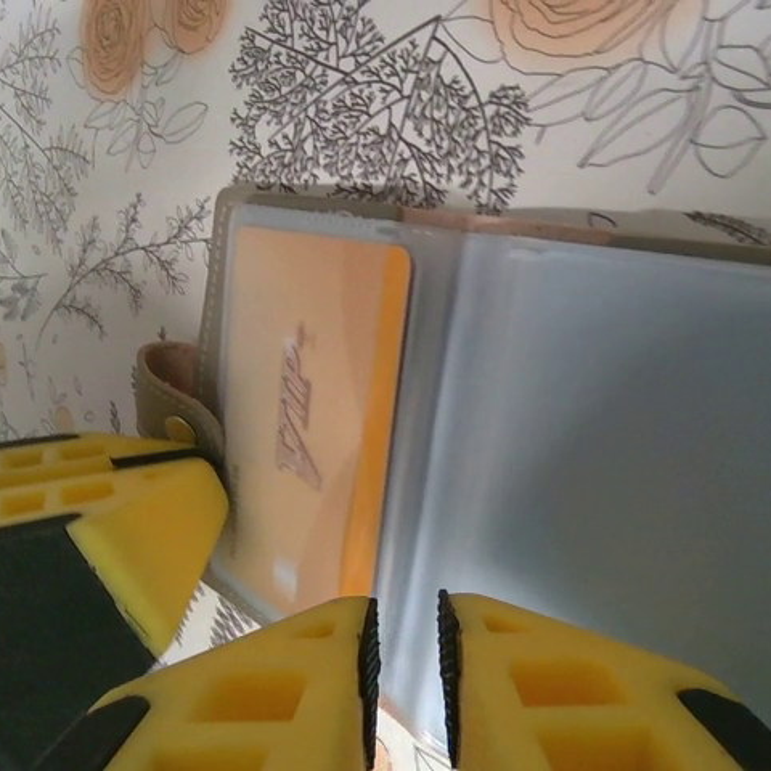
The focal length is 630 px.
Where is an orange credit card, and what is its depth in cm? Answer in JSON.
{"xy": [317, 304], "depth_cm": 12.8}
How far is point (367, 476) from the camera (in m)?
0.123
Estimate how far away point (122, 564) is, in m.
0.122
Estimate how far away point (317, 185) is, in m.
0.138
